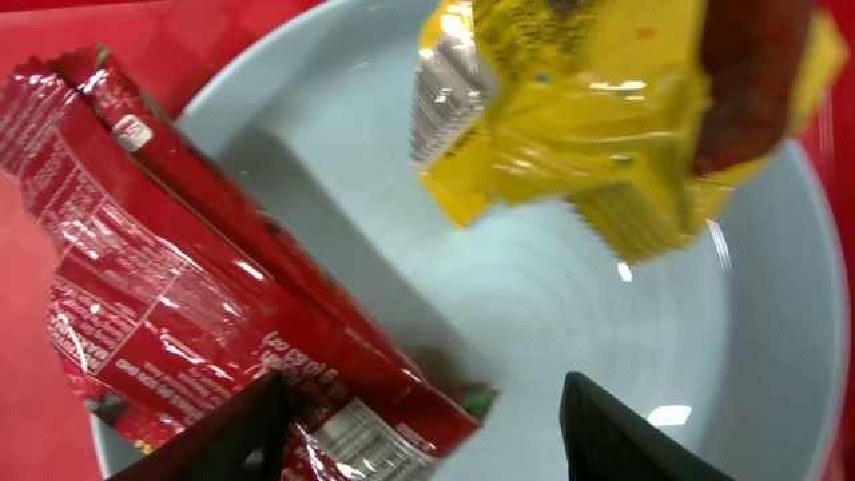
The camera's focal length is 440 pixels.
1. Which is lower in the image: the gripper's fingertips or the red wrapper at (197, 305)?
the gripper's fingertips
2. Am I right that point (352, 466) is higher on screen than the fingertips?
no
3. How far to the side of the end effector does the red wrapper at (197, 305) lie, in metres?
0.046 to the left
